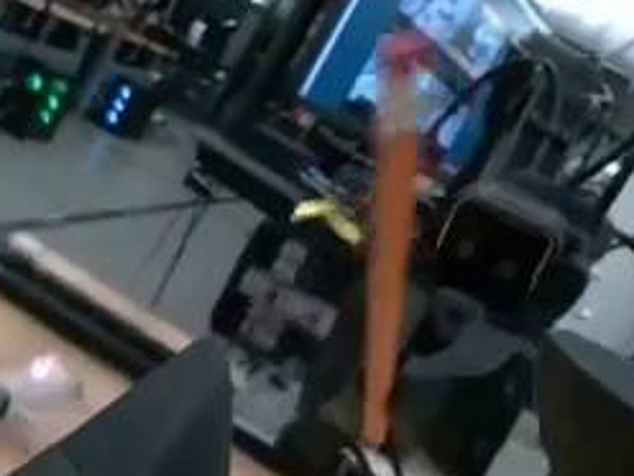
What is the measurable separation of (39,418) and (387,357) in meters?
0.32

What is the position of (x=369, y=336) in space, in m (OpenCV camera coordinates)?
(0.018, 0.035, 0.294)

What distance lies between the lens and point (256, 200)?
1375mm

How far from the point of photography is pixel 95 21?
17.764ft

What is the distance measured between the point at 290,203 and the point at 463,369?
3.364ft

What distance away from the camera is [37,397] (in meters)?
0.53

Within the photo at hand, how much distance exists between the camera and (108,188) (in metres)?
5.05

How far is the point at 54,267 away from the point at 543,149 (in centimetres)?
51.1

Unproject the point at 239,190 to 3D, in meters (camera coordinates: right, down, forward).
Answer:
(-0.133, -0.080, 1.400)

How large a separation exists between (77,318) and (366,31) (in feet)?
2.63

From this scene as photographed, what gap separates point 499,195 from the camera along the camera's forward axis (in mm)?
358

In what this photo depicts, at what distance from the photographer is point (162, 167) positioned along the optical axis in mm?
5783

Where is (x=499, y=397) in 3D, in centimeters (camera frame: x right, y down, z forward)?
(6.8, 5.9, 31.1)

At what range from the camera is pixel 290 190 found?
52.52 inches

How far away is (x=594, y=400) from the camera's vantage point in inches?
3.49

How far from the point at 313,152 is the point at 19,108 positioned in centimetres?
410.8

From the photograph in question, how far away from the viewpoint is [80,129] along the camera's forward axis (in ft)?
19.21
